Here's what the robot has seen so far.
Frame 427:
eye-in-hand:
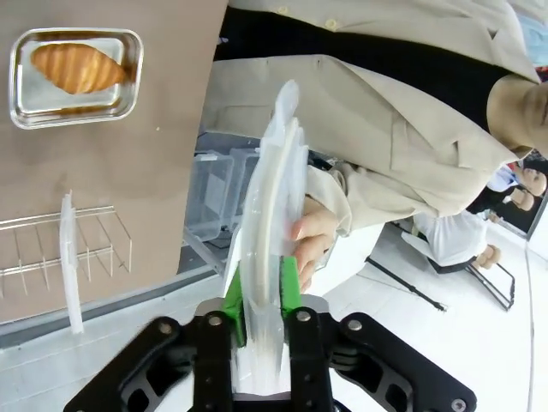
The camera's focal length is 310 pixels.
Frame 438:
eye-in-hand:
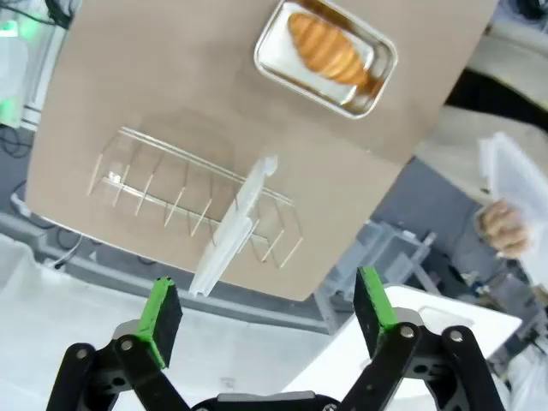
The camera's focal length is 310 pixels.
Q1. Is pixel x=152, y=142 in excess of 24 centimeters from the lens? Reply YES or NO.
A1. YES

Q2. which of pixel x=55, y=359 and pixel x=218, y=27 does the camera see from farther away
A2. pixel x=55, y=359

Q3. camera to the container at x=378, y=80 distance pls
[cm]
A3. 40.8

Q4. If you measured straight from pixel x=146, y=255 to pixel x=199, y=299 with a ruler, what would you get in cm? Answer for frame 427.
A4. 147.0

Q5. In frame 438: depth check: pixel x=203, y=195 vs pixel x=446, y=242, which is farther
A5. pixel x=446, y=242

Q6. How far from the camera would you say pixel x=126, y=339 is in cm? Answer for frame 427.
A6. 151.1

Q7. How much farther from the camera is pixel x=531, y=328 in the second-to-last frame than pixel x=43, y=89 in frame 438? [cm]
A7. 178.5

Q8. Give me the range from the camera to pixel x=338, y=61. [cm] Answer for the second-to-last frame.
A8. 44.4

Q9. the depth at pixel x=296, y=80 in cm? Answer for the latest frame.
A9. 43.1

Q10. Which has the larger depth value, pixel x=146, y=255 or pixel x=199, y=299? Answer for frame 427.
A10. pixel x=199, y=299

